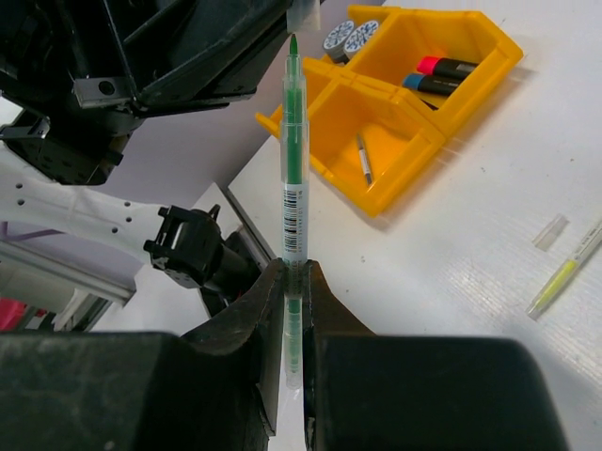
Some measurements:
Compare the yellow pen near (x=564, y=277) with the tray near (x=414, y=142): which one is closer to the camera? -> The nearer one is the yellow pen.
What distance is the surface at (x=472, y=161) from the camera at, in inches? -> It's 15.6 in away.
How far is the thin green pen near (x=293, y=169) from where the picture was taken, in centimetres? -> About 12.2 cm.
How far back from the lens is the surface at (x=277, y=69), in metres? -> The depth is 0.719 m.
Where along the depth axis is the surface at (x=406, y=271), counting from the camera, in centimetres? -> That's 38.1 cm.
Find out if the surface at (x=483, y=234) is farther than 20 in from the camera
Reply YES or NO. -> NO
